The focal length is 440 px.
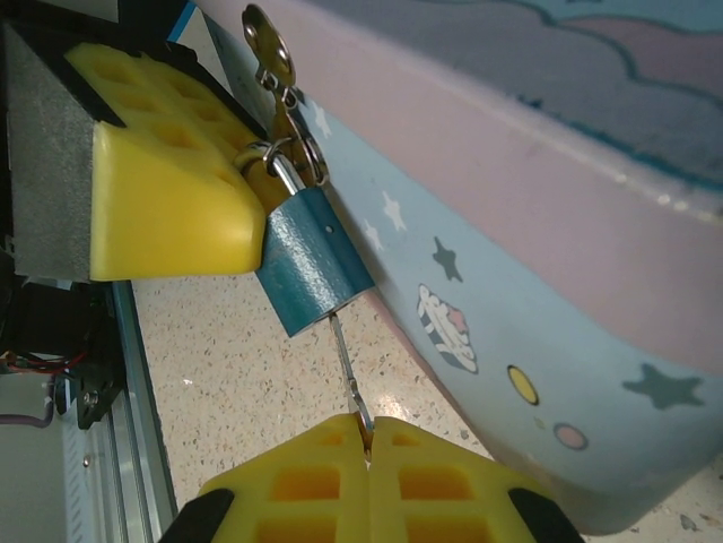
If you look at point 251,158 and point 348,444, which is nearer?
point 348,444

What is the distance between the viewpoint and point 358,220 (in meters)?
0.092

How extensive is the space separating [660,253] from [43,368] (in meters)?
0.481

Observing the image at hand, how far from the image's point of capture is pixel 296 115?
9.5cm

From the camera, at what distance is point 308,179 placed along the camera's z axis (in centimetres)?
9.9

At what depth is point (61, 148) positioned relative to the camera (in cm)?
9.1

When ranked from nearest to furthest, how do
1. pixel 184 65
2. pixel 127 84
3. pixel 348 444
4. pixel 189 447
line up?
pixel 348 444
pixel 127 84
pixel 184 65
pixel 189 447

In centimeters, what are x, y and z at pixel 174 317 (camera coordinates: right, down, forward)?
(-14.8, 3.2, 34.7)

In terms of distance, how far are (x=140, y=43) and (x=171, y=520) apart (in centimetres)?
27.6

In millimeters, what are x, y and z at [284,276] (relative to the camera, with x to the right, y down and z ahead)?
(-17, 0, 96)

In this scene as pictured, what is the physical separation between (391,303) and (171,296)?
30.9 cm

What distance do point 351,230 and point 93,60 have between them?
0.071 meters

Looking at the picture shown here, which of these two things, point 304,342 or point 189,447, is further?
point 189,447

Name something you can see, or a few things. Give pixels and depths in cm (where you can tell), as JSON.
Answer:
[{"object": "thin key", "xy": [343, 362]}, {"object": "small blue-teal padlock", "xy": [310, 266], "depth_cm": 9.2}]

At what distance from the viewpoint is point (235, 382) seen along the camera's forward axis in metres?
0.273

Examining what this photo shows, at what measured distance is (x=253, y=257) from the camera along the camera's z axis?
98 millimetres

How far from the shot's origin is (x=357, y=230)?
0.095 metres

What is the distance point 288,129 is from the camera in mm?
97
